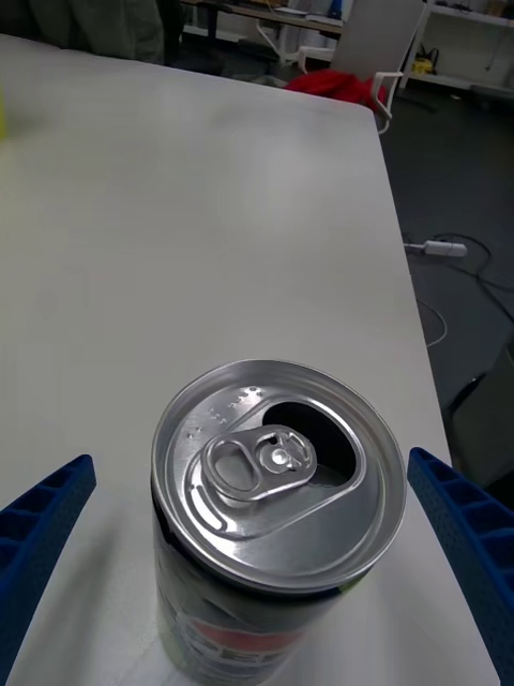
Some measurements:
Where in the image do you see the floor, and how far from the camera (in centimeters)?
Answer:
(450, 322), 171 centimeters
